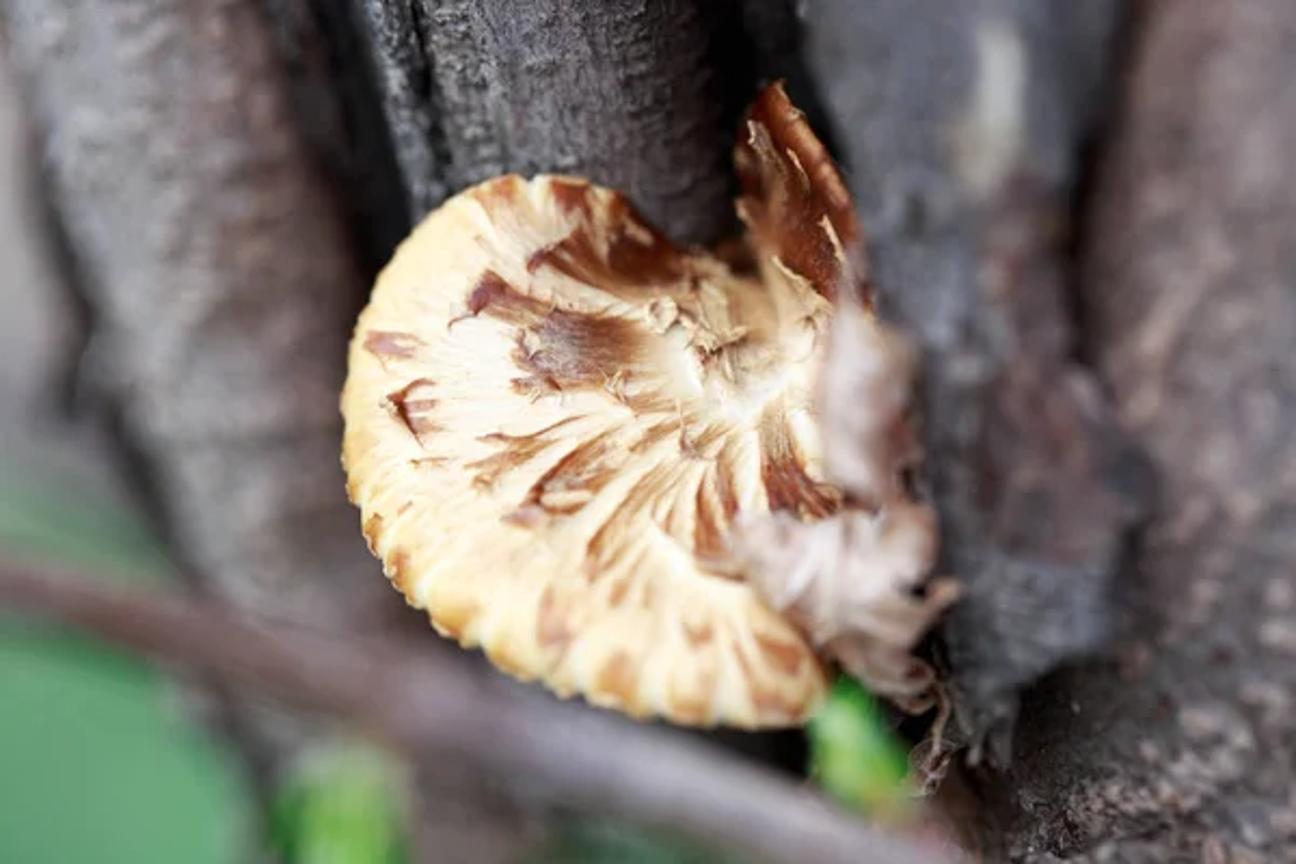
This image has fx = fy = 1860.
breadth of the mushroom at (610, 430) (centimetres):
5
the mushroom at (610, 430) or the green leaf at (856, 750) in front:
mushroom
